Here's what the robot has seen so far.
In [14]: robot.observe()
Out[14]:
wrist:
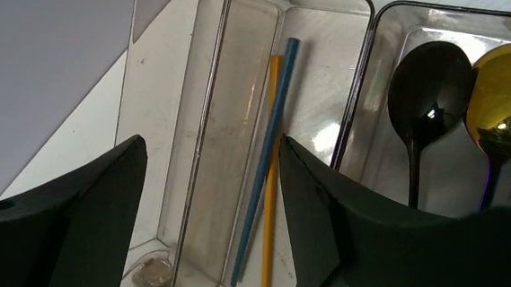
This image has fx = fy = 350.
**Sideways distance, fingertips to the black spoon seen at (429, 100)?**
right 11.0cm

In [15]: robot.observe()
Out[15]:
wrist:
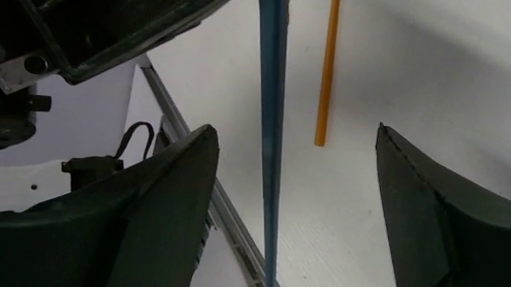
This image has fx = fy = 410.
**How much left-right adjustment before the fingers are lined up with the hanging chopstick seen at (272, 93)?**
left 0.6cm

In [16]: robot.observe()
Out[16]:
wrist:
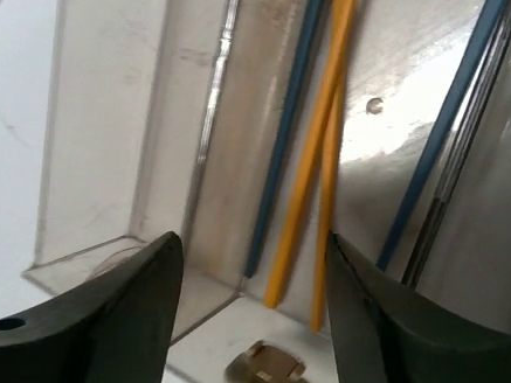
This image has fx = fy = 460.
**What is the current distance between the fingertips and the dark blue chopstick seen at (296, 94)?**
around 8.1cm

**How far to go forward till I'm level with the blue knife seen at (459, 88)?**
around 5.8cm

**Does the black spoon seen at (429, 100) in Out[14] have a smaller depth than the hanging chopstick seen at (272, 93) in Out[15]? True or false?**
false

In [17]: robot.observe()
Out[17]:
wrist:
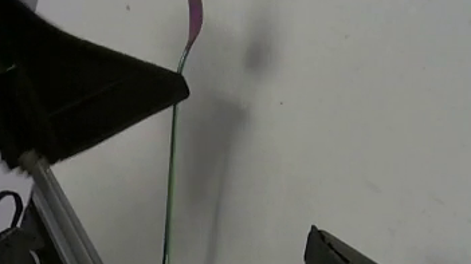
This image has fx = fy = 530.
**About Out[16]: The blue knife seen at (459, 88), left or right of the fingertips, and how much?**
right 7.6cm

